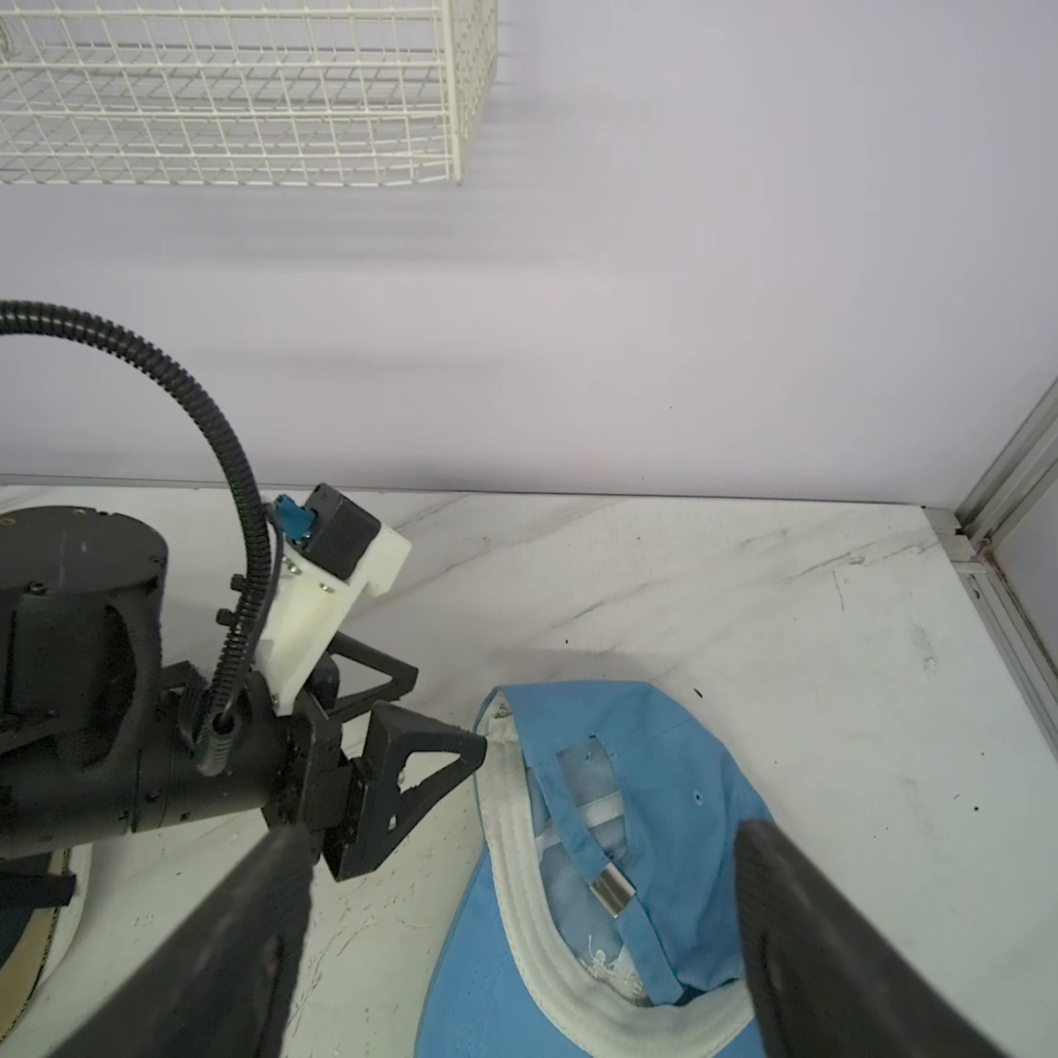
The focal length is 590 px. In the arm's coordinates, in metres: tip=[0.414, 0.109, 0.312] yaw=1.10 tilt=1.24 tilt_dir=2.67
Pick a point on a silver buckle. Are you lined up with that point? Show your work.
Silver buckle: pixel (613, 893)
Going straight down, the gripper lands at: (524, 1047)
Gap right in the image ≈ 0.052 m
Gap up in the image ≈ 0.063 m
Image right, in the arm's axes = (cos(yaw), sin(yaw)) = (cos(1.10), sin(1.10)) = (0.454, 0.891)
Image up, in the arm's axes = (-sin(yaw), cos(yaw)) = (-0.891, 0.454)
Move = gap right * image right + gap up * image up = 0.052 * (0.454, 0.891) + 0.063 * (-0.891, 0.454) = (-0.033, 0.075) m
New position = tip + move = (0.414, 0.109) + (-0.033, 0.075) = (0.381, 0.184) m
Length of the move = sqrt((-0.033)^2 + 0.075^2) = 0.082 m
Lined up (within 0.02 m)? 0.082 >= 0.02, so no
